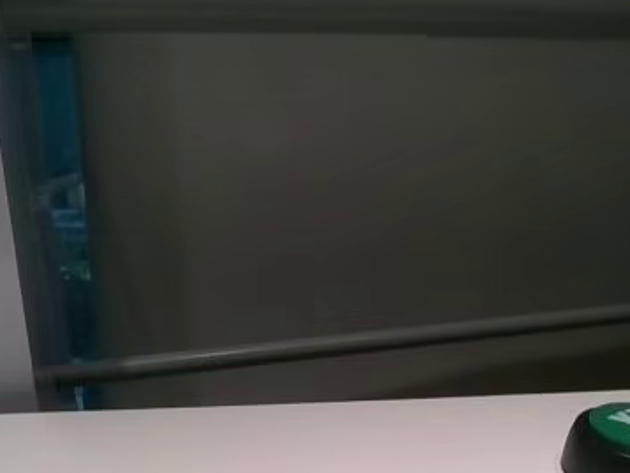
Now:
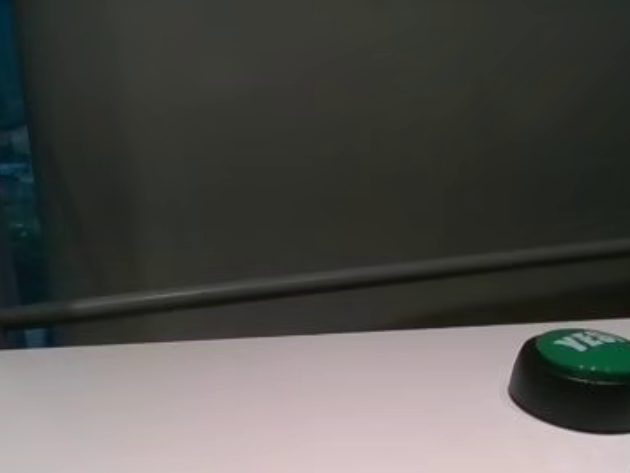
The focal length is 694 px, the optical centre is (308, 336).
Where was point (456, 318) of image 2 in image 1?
[497, 376]
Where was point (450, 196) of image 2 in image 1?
[493, 256]
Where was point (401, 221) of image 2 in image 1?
[444, 280]
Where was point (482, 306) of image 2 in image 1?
[524, 364]
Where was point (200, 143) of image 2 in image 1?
[248, 203]
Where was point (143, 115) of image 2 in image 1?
[195, 176]
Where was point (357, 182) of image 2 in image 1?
[401, 242]
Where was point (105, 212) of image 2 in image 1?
[154, 268]
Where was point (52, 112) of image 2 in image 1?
[108, 173]
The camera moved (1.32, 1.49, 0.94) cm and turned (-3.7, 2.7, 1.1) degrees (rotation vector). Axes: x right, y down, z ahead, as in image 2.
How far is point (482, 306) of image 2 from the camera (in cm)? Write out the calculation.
In image 1: (524, 364)
Lens distortion: small
Without the rotation = (524, 364) rotated by (3.7, -2.7, -1.1) degrees = (489, 315)
Shift in y = 315 - 306 = 9 px, too small to triangulate
Depth ≈ 108.3 cm
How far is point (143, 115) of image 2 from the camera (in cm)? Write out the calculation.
In image 1: (195, 176)
Lens distortion: small
Without the rotation = (195, 176) rotated by (3.7, -2.7, -1.1) degrees = (155, 129)
Shift in y = 129 - 115 = 14 px
Pixels from centre = 129 - 336 = -207 px
Depth = (focal length × move down - pixels from centre × move ahead) / shift = (694 × 1.49 - (-207) × 0.94) / 14 = (1034.06 - (-194.58)) / 14 = 1228.64 / 14 = 87.8 cm
